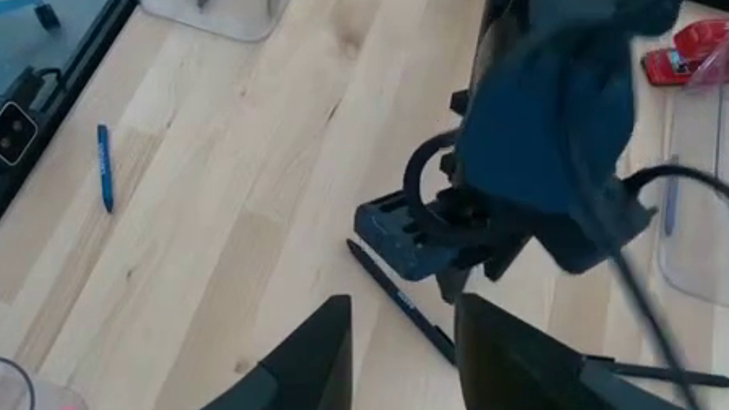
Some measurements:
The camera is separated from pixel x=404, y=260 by 27.5 cm.
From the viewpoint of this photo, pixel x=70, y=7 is 149.5 cm away.
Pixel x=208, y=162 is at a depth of 48.1 cm.
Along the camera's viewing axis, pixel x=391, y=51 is 54.9 cm out.
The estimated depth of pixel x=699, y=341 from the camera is 44.7 cm.
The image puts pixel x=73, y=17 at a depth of 148.0 cm.
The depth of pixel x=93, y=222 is 44.9 cm.
